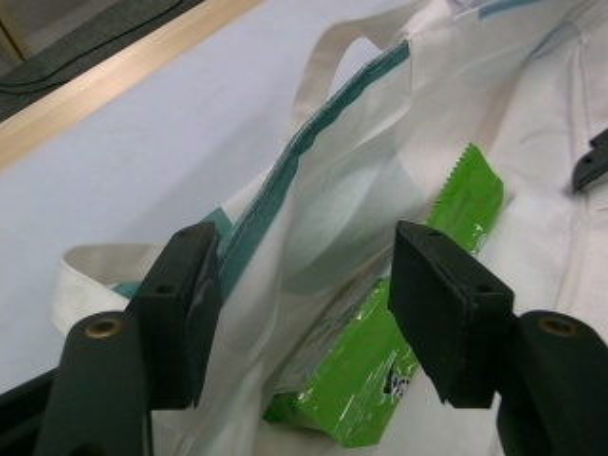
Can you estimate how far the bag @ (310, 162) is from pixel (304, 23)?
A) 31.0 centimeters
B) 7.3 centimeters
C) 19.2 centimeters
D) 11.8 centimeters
A
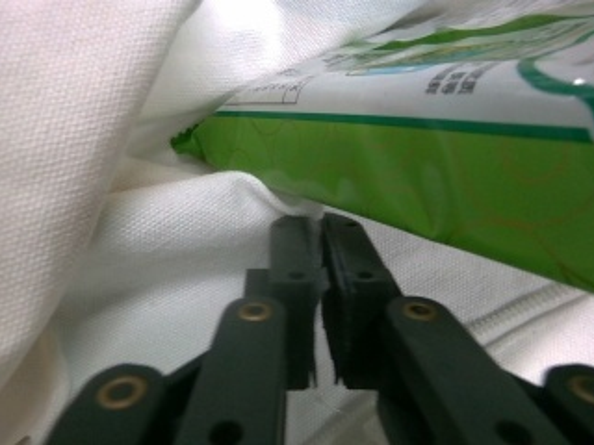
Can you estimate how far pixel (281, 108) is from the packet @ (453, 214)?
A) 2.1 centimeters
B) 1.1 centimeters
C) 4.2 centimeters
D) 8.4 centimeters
C
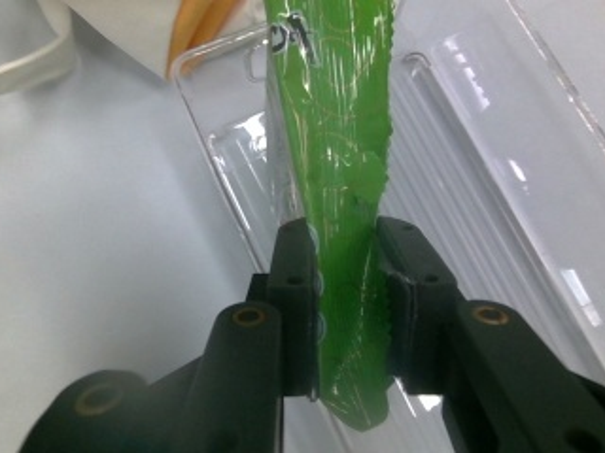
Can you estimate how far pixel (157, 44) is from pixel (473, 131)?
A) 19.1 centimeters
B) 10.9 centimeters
A
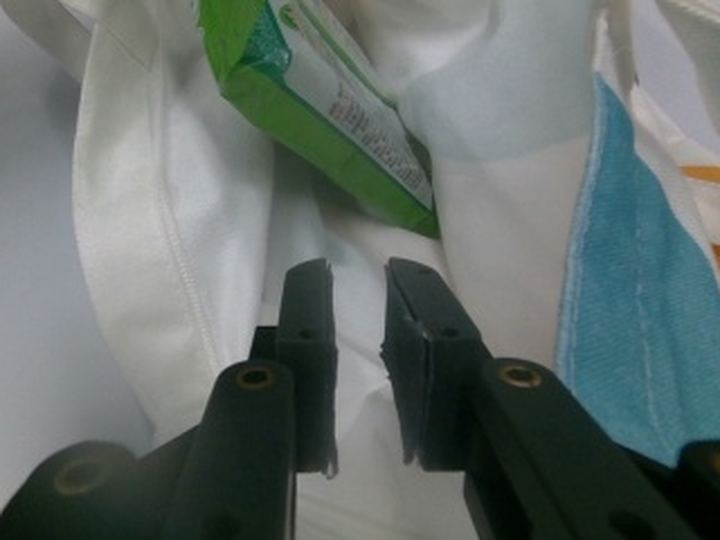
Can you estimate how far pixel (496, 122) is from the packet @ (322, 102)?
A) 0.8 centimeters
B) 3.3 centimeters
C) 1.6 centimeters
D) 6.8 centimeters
D
